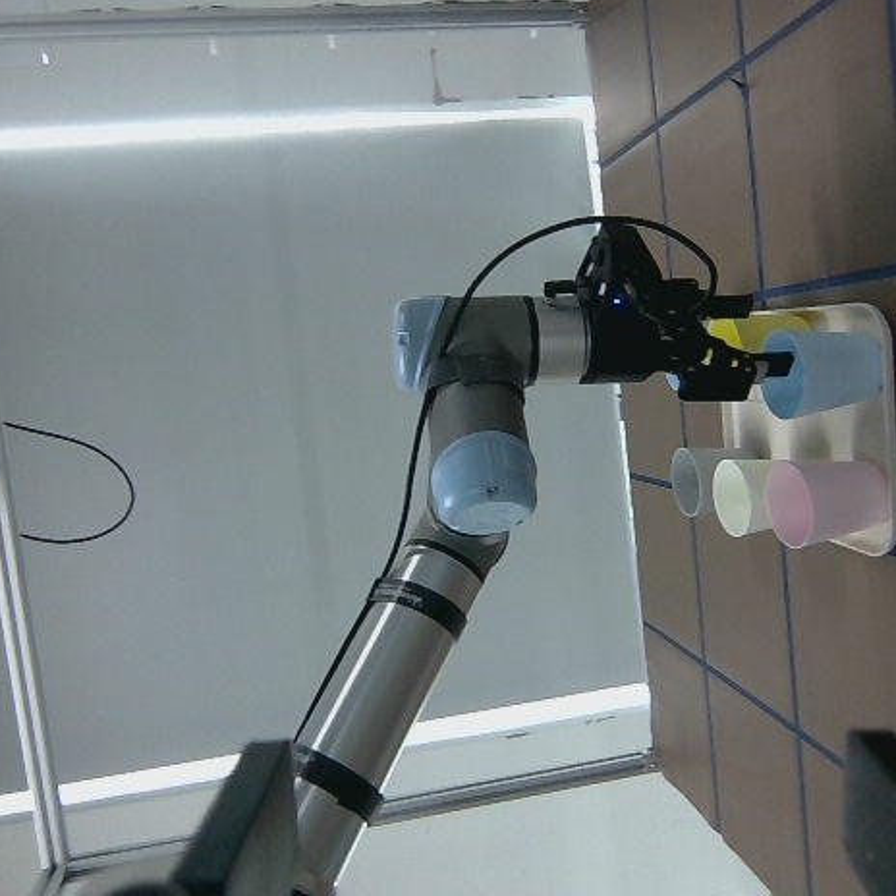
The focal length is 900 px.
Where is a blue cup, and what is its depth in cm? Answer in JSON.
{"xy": [839, 369], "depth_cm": 73.6}
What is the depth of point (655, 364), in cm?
71.2
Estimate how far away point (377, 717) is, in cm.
64.6
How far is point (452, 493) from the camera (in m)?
0.62
